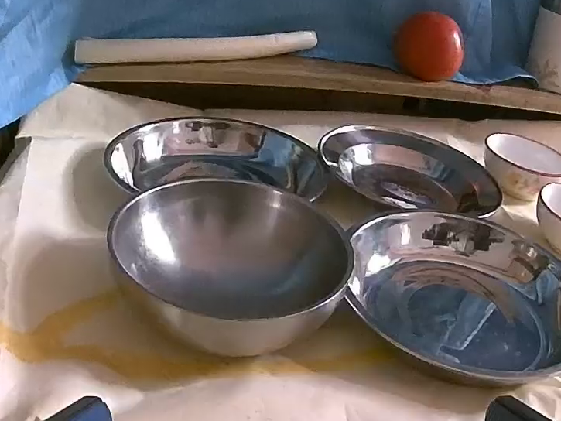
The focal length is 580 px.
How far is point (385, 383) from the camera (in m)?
0.28
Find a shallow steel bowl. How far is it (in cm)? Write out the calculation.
Position in the image: (215, 161)
Edges: (104, 152), (321, 162)
Span in pixels = sqrt((321 - 104)^2 + (162 - 152)^2) = 217 px
Actual span ≈ 16.4 cm
Distance from the camera = focal length * actual span / span in pixels = 580 * 16.4 / 217 = 43.8 cm
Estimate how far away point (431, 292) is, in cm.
34.2
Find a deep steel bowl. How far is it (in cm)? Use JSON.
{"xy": [228, 264], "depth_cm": 31.3}
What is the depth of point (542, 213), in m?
0.43
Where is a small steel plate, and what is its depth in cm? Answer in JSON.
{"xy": [408, 176], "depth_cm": 50.6}
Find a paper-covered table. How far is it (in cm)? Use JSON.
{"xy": [169, 411], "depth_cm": 24.5}
